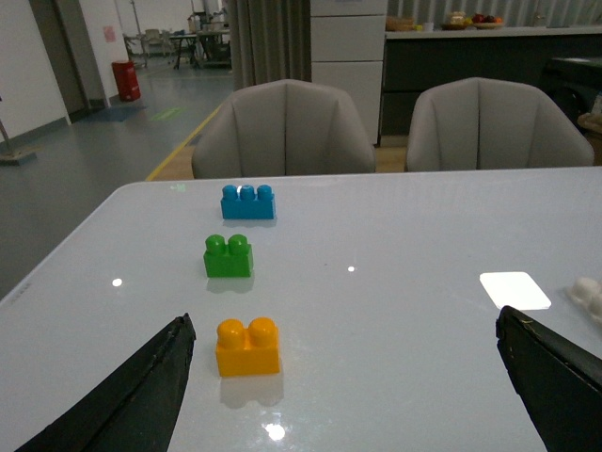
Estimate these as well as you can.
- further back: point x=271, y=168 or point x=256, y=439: point x=271, y=168
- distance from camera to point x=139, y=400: 7.3 centimeters
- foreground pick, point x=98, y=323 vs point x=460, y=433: point x=460, y=433
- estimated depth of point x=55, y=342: 45.6 centimeters
